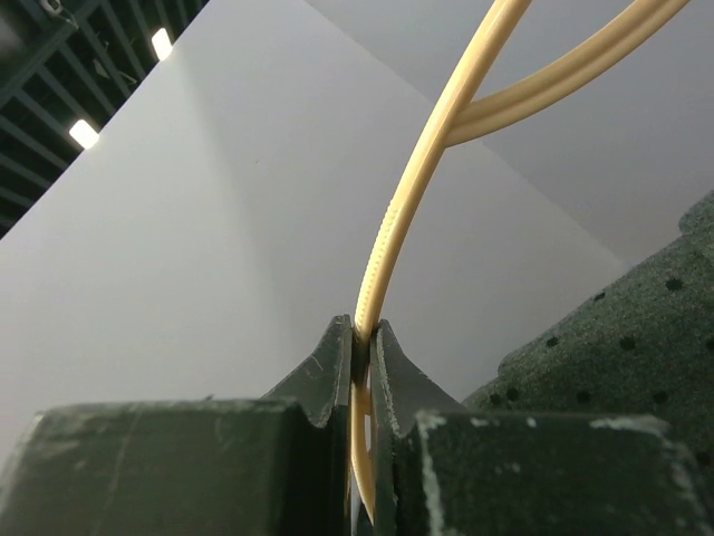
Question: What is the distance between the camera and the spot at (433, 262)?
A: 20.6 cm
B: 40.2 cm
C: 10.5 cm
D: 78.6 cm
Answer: D

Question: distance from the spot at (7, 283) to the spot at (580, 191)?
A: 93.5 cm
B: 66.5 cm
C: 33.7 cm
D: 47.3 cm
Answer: A

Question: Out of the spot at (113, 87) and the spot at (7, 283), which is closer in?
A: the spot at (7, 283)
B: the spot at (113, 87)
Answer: A

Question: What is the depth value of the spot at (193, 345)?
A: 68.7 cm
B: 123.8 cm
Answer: A

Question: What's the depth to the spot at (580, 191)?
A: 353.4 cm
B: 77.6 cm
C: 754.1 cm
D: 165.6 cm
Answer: B

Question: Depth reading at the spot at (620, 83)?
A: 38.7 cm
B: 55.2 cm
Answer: B

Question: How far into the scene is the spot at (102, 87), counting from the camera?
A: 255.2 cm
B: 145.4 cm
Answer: A

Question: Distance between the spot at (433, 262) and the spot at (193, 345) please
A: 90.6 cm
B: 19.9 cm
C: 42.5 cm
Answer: C

